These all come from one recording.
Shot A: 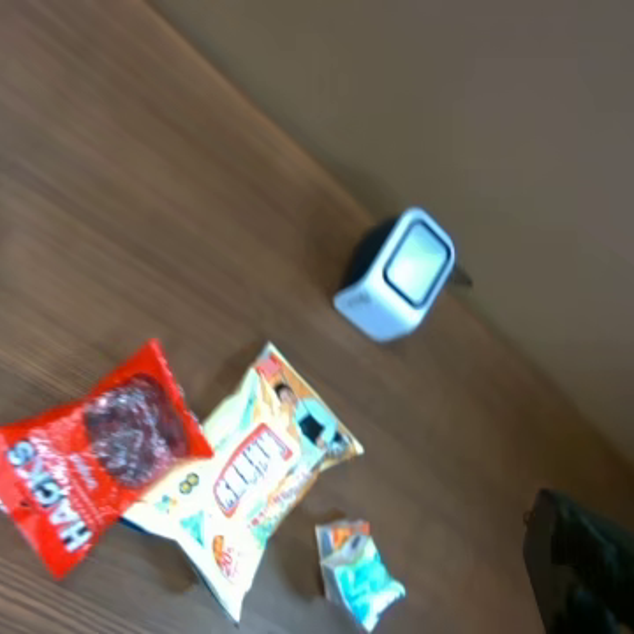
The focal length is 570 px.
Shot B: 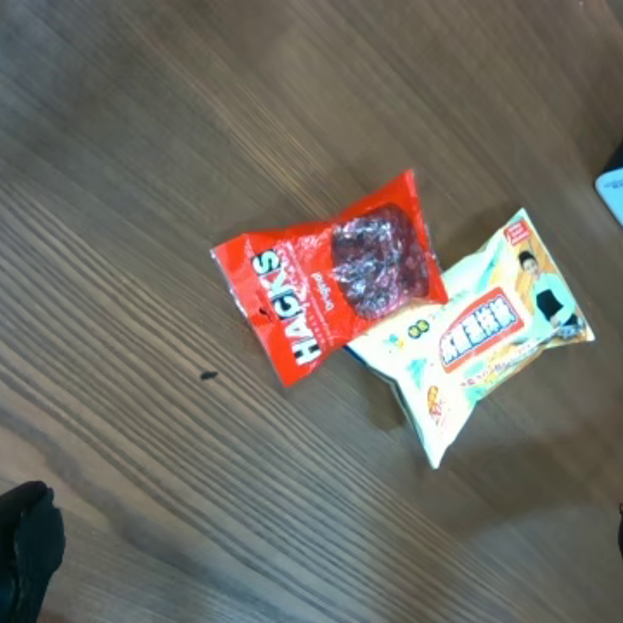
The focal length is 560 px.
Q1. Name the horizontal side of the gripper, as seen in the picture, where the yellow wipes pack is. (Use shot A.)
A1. left

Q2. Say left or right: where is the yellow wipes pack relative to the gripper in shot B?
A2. right

